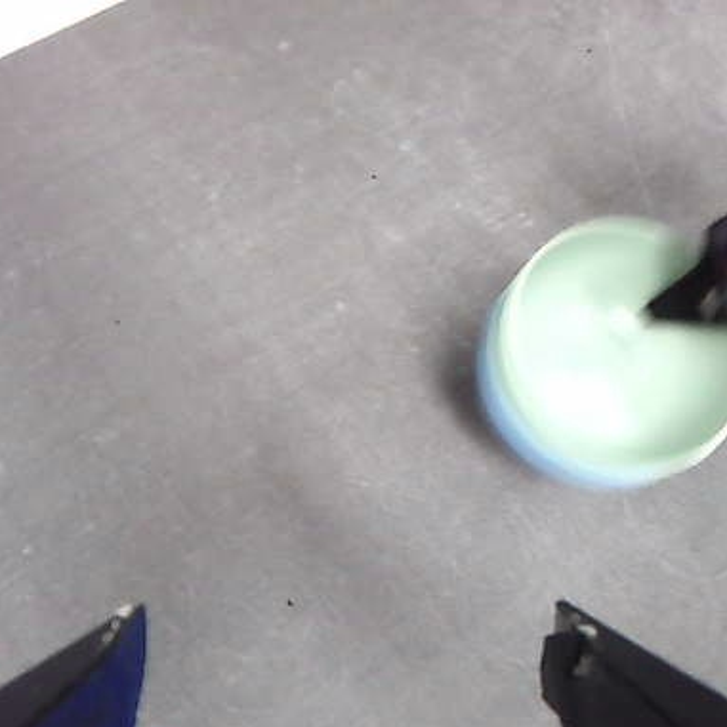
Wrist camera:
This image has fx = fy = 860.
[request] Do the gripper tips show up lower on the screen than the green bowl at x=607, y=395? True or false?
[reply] true
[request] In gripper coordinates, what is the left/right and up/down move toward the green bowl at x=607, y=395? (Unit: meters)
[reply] right by 0.153 meters, then down by 0.072 meters
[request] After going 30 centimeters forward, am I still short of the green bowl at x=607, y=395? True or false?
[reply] true
